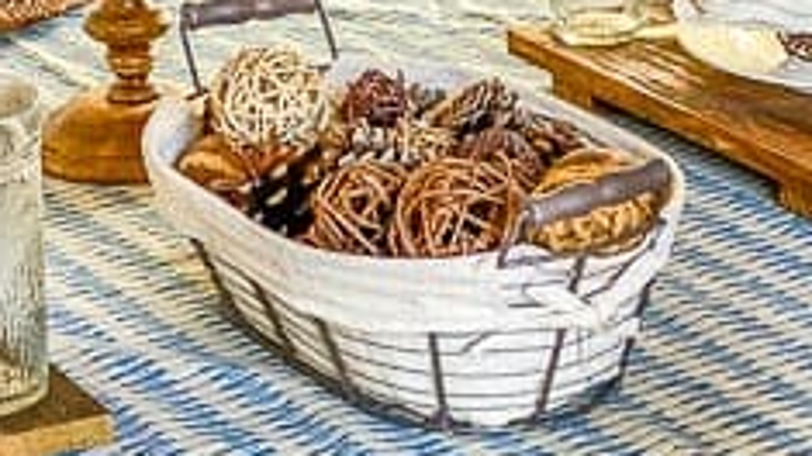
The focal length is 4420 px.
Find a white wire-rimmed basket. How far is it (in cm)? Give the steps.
Position in the image: (426, 305)
Opposite edges: (171, 222), (634, 326)
Span in pixels = √((634 − 171)² + (326 − 222)²) = 475 px
Actual span ≈ 21.9 cm
Distance from the camera = focal length × actual span / span in pixels = 4420 × 21.9 / 475 = 203.8 cm
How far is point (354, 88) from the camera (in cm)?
214.8
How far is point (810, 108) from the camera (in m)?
2.402
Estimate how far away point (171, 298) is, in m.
2.267
